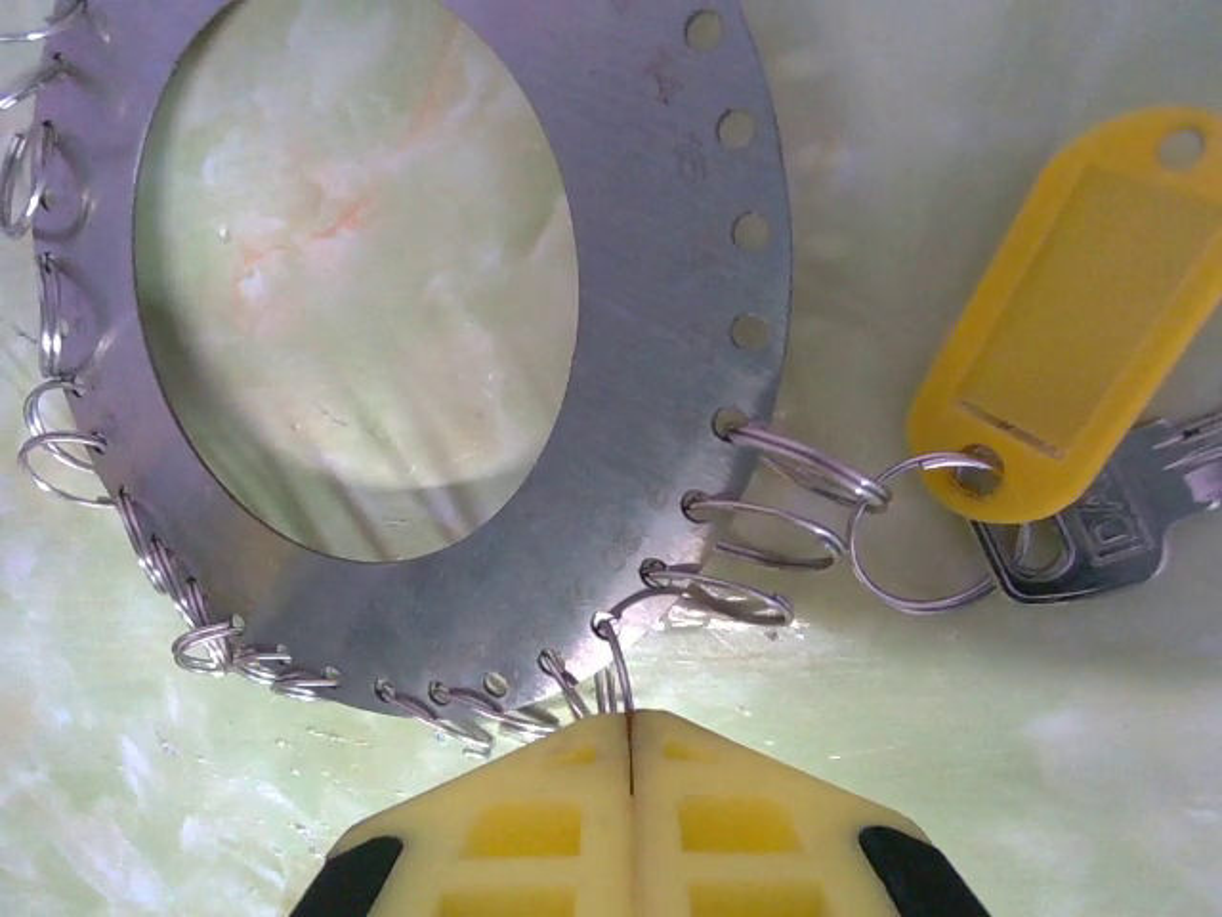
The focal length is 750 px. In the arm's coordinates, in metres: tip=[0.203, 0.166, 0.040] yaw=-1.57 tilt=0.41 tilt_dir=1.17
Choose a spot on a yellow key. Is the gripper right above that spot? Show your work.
Yellow key: at (1100, 285)
Going straight down, the gripper lands at: (695, 642)
Offset right in the image ≈ 0.048 m
Offset up in the image ≈ 0.055 m
Image right, in the arm's axes = (cos(yaw), sin(yaw)) = (cos(-1.57), sin(-1.57)) = (0.001, -1.000)
Image up, in the arm's axes = (-sin(yaw), cos(yaw)) = (1.000, 0.001)
Move = offset right × image right + offset up × image up = 0.048 × (0.001, -1.000) + 0.055 × (1.000, 0.001) = (0.055, -0.048) m
Target = tip + move = (0.203, 0.166) + (0.055, -0.048) = (0.258, 0.118) m
Length of the move = √(0.055² + (-0.048)²) = 0.073 m
Lined up (within 0.02 m)? 0.073 ≥ 0.02, so no
